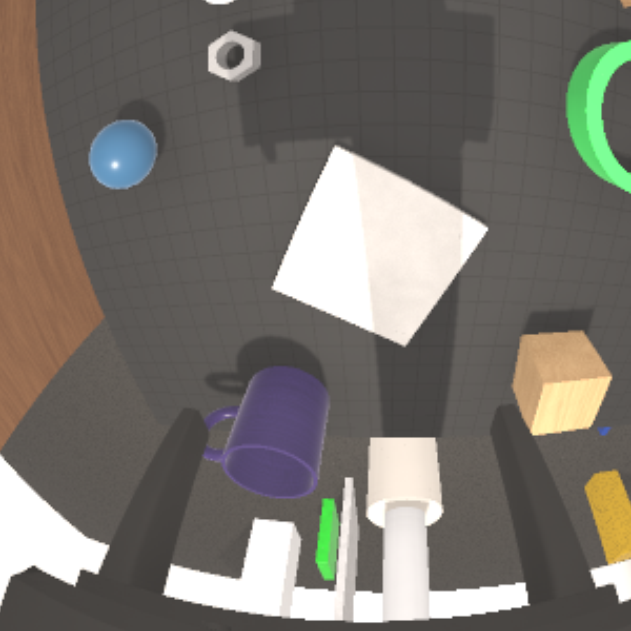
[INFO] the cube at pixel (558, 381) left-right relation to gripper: Right
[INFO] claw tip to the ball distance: 18.2 cm
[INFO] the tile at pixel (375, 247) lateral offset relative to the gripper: Right: 1.1 cm
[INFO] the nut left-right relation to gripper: Left
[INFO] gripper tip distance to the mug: 14.3 cm
